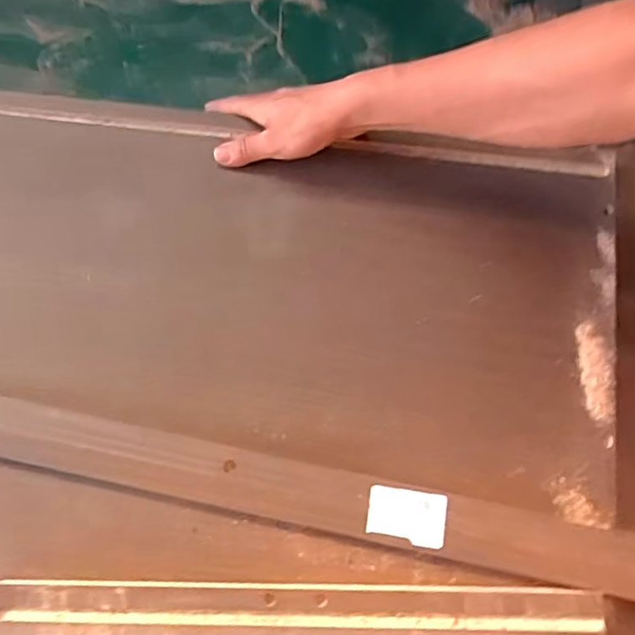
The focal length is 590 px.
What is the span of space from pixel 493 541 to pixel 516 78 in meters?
0.362

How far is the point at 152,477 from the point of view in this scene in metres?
0.485

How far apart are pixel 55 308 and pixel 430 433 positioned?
14.05 inches

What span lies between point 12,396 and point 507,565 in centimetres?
43.8

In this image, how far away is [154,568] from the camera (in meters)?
0.485

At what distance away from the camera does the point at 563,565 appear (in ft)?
1.569

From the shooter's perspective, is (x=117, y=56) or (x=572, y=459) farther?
(x=117, y=56)

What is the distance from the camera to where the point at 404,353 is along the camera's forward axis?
1.764 feet

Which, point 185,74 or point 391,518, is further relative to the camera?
point 185,74

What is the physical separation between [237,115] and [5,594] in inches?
18.50

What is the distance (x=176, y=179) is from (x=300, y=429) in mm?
272

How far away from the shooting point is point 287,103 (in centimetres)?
53.7

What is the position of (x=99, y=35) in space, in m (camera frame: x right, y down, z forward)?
(-0.609, -0.783, 1.646)

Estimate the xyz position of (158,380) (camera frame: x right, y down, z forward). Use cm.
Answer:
(-14.2, 5.6, 51.9)

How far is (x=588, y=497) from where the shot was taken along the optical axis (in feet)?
1.647

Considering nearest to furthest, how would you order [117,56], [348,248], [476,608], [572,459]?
[476,608], [572,459], [348,248], [117,56]

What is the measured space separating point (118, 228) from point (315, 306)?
204 millimetres

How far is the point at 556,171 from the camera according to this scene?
588 mm

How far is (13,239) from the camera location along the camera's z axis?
0.563 m

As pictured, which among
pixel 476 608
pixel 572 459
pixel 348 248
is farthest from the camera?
pixel 348 248

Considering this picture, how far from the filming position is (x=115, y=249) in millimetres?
558

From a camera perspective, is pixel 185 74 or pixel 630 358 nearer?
pixel 630 358

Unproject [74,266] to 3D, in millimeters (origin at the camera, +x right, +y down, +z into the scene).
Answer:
(-228, -47, 549)
